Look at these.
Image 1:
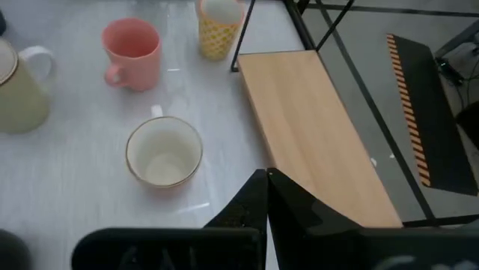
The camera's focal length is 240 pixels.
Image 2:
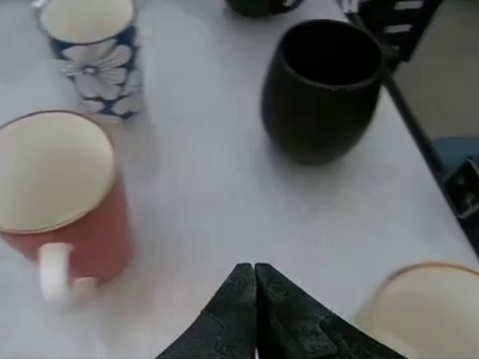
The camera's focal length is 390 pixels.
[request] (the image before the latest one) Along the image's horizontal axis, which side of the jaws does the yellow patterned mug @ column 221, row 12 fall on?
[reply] left
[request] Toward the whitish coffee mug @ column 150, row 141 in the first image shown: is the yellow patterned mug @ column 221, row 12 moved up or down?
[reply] down
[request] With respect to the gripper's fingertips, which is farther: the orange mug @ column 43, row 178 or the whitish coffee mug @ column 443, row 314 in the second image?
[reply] the orange mug
